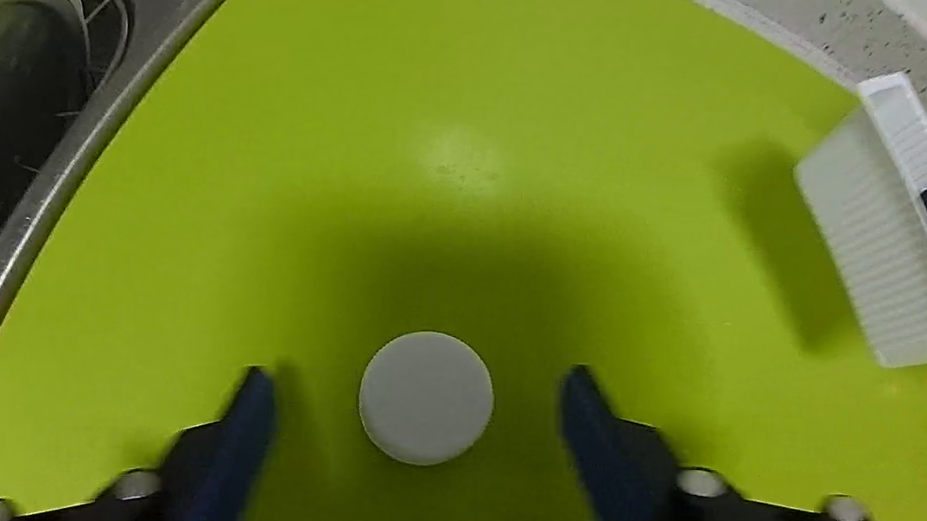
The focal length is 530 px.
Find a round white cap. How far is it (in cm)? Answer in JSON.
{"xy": [425, 409], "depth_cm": 11.8}
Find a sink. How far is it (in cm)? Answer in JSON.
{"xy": [8, 197], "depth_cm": 15.2}
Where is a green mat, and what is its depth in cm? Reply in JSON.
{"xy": [500, 75], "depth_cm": 18.6}
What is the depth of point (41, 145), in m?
0.163
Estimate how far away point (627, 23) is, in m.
0.215
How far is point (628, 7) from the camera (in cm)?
22.1
